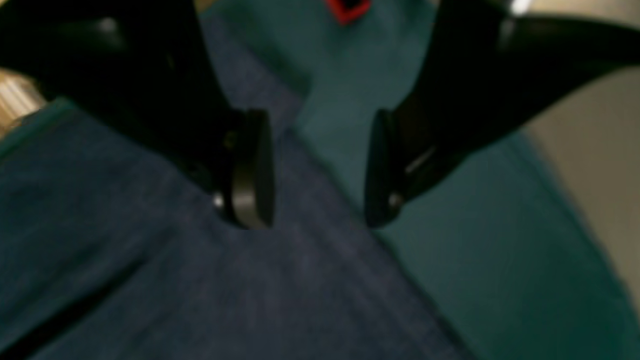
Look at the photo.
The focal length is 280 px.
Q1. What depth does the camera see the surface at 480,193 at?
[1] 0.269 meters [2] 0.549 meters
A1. [1]

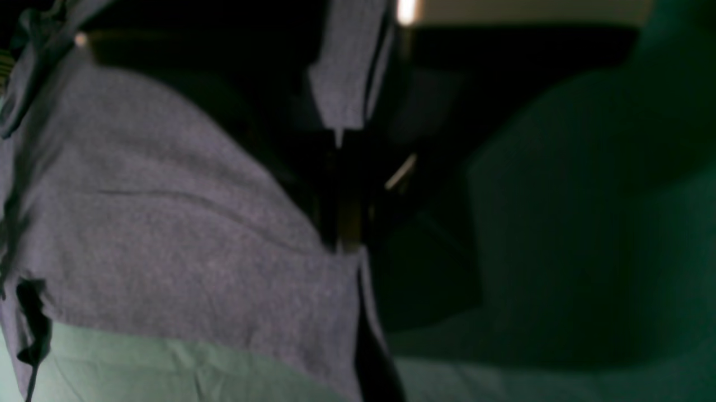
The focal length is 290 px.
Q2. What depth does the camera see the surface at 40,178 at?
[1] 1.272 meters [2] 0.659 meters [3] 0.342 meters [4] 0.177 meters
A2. [3]

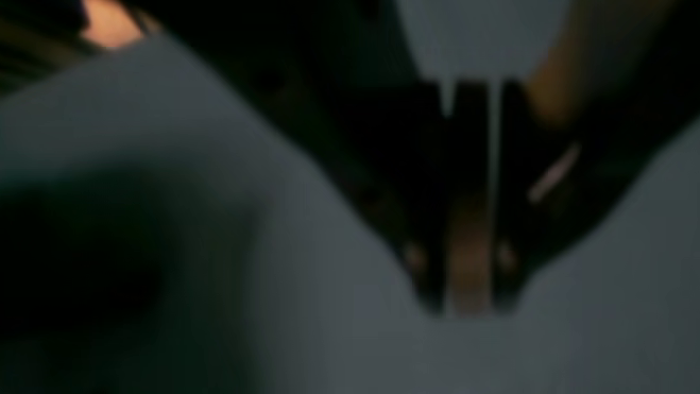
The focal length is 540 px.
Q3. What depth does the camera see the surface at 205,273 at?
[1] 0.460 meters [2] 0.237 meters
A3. [2]

